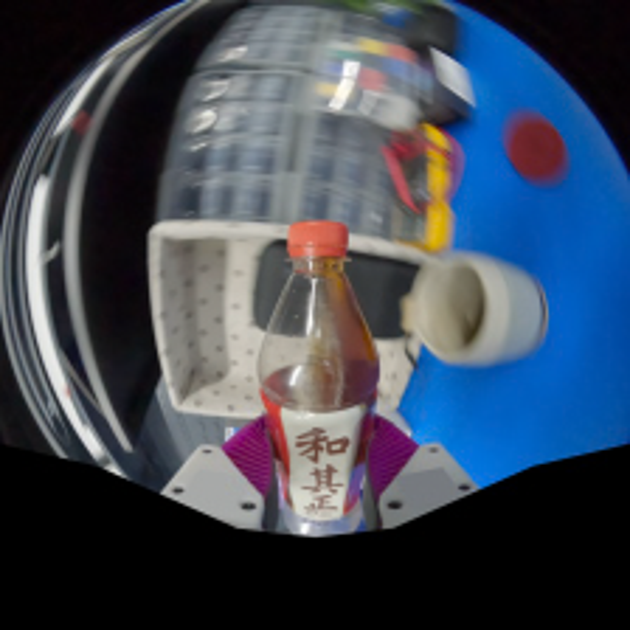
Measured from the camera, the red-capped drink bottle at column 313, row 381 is 8.8 cm away.
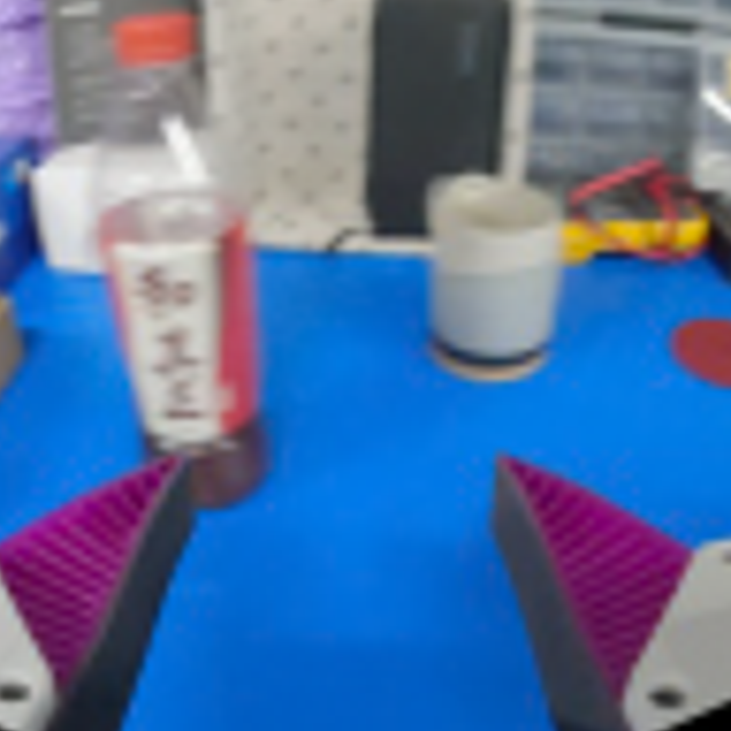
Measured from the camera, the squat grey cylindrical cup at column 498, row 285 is 44.1 cm away.
